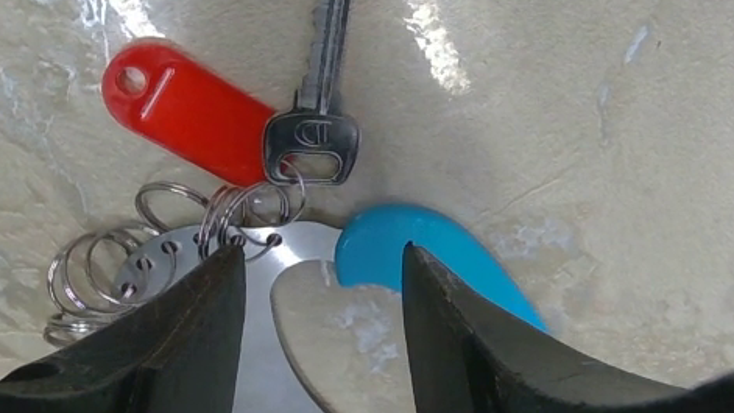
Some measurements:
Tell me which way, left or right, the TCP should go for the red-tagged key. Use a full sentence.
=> The side of the gripper that the red-tagged key is on is the left.
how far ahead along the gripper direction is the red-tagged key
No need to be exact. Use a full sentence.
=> Measured along the approach axis, the fingertips are short of the red-tagged key by 26 mm.
